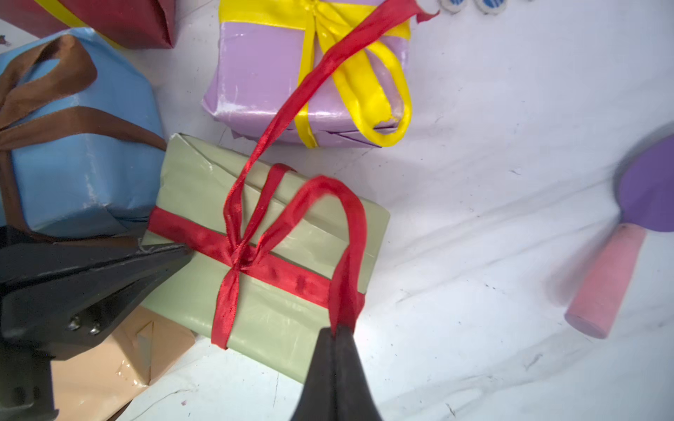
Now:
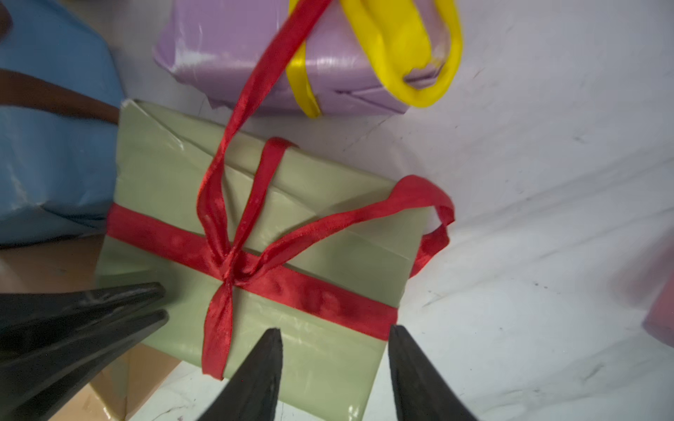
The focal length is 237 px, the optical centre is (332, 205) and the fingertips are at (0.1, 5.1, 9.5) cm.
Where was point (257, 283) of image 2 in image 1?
[258, 269]
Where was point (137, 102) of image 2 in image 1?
[181, 135]
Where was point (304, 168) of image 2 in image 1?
[298, 186]
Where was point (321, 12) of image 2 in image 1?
[319, 84]
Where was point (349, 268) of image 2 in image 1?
[329, 262]
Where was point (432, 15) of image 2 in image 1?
[392, 89]
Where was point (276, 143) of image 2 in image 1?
[279, 168]
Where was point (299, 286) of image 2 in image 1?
[291, 274]
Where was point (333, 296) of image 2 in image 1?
[317, 283]
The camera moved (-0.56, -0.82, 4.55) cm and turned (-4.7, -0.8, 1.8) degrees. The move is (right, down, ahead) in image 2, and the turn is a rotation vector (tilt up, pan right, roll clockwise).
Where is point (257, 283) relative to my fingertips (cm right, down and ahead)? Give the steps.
In image 1: (258, 269)
Lens distortion: small
With the camera's turn undone = (258, 269) rotated by (4.7, 0.8, -1.8) degrees = (265, 251)
Disparity in y = 251 − 283 = -32 px
Pixels from centre = 251 − 205 = 46 px
Depth = (focal length × move down − pixels from centre × move ahead) / disparity = (237 × (-0.82) − 46 × 4.55) / (-32) = (-194.34 − 209.3) / (-32) = -403.64 / (-32) = 12.6 cm
Right of the camera ≈ -4.0 cm
Down from the camera ≈ 3.9 cm
Offset = (right, down, depth) − fingertips = (-4.0, 3.9, 12.6) − (0.1, 5.1, 9.5) = (-4.1, -1.2, 3.1) cm
Would closing now pinch that exact spot? no
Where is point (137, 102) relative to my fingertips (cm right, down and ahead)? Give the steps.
In image 1: (181, 135)
Lens distortion: small
With the camera's turn undone = (181, 135) rotated by (4.7, 0.8, -1.8) degrees = (179, 119)
Disparity in x = 179 − 137 = 42 px
Pixels from centre = 179 − 332 = -153 px
Depth = (focal length × move right − pixels from centre × move ahead) / disparity = (237 × (-0.56) − (-153) × 4.55) / 42 = (-132.72 − (-696.15)) / 42 = 563.43 / 42 = 13.4 cm
Right of the camera ≈ -11.1 cm
Down from the camera ≈ -5.5 cm
Offset = (right, down, depth) − fingertips = (-11.1, -5.5, 13.4) − (0.1, 5.1, 9.5) = (-11.2, -10.6, 3.9) cm
Would closing now pinch that exact spot? no
